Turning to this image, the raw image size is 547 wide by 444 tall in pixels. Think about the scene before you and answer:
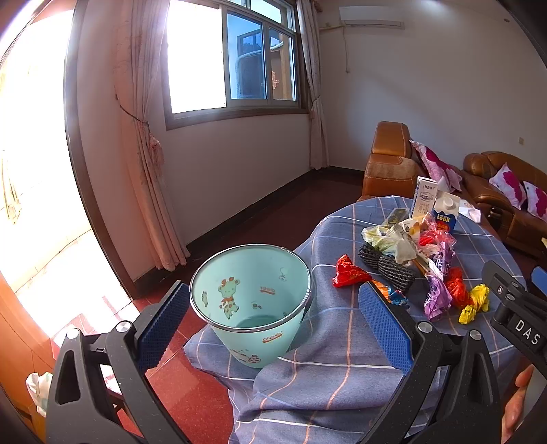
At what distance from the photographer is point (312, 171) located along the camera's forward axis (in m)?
2.697

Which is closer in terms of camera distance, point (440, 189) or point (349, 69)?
point (440, 189)

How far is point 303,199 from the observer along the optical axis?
2170 mm

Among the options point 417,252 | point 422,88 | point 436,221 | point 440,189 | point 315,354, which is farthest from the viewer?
point 422,88

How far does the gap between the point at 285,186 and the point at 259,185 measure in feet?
1.489

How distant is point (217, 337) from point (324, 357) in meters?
0.319

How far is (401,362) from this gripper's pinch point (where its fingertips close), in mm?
91

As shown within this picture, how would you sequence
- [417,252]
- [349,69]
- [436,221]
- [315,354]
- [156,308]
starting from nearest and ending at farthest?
1. [156,308]
2. [315,354]
3. [417,252]
4. [436,221]
5. [349,69]

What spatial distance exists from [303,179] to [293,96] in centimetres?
104.4

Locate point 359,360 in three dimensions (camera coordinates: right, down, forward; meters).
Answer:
(0.117, 0.185, 0.226)

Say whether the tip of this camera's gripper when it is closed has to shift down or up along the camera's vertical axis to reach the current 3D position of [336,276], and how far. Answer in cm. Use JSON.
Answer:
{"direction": "down", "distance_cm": 4.6}

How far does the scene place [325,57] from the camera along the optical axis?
6.790 feet

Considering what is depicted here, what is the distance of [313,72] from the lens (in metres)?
1.996

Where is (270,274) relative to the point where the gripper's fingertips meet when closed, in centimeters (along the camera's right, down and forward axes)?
(-0.7, 8.1, 34.8)

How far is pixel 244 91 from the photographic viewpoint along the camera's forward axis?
152.0 cm

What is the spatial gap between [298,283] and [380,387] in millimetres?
270

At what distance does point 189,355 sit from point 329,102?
287.8 centimetres

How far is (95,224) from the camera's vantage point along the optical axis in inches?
30.11

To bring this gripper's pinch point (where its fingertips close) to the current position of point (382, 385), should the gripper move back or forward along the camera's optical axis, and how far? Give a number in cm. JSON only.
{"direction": "forward", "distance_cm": 5.0}

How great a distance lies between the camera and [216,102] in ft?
4.301

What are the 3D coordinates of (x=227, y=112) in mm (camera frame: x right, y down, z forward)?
(-327, -796, 1333)

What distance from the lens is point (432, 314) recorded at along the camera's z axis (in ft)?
0.745

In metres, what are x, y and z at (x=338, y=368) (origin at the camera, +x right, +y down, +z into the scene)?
(0.094, 0.207, 0.241)

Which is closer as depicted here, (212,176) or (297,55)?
(212,176)

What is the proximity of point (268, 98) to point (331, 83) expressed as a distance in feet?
3.669

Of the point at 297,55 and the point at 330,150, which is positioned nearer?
the point at 297,55

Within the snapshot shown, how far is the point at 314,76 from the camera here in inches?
79.94
